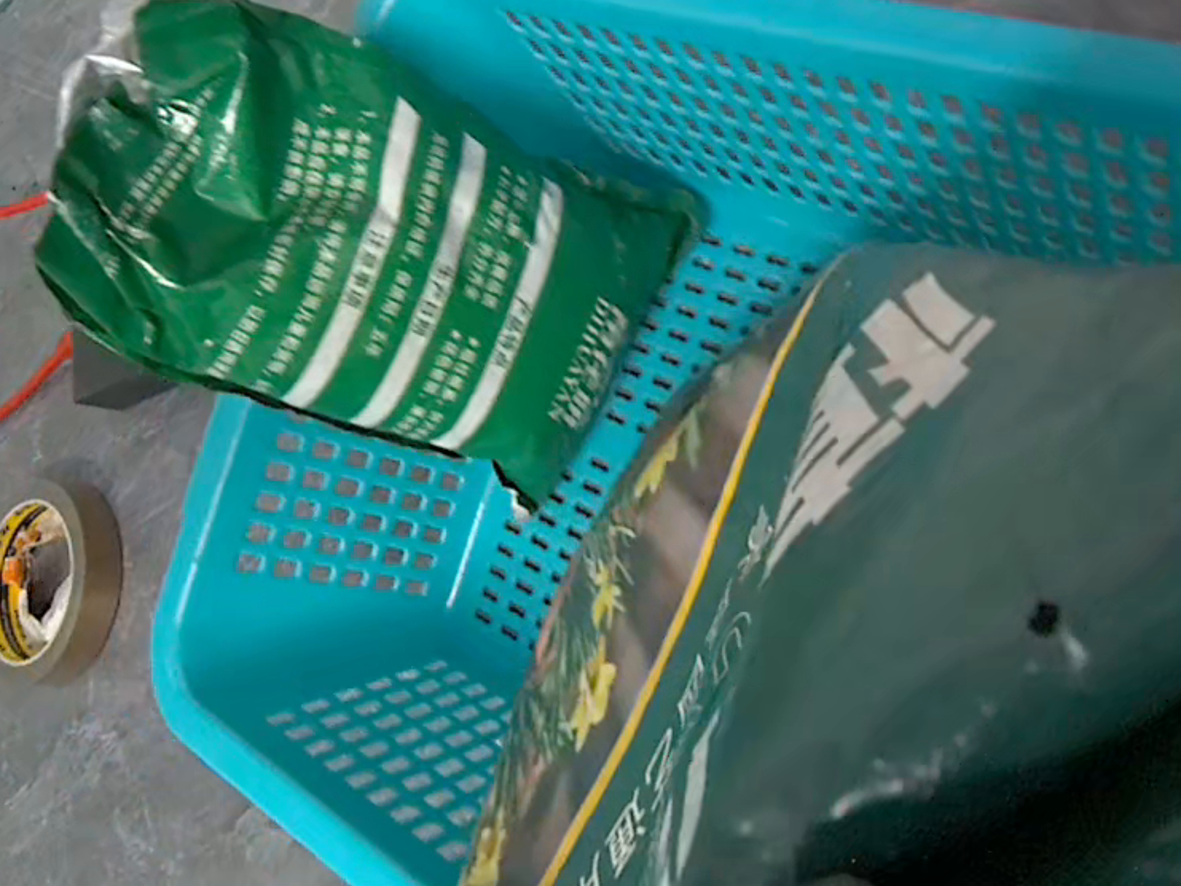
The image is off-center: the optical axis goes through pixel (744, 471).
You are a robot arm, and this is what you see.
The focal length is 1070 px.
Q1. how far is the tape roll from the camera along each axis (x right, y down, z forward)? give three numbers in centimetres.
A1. (-36.1, 5.6, 56.5)

